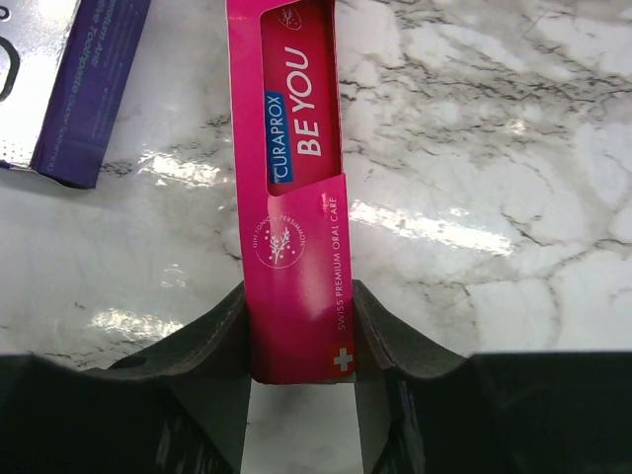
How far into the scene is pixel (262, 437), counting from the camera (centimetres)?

16.4

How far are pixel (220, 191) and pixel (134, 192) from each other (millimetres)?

36

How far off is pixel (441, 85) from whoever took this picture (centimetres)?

17.6

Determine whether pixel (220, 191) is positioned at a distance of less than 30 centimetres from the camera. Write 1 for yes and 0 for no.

1

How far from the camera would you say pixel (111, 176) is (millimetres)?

161

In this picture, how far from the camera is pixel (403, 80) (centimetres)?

17.5

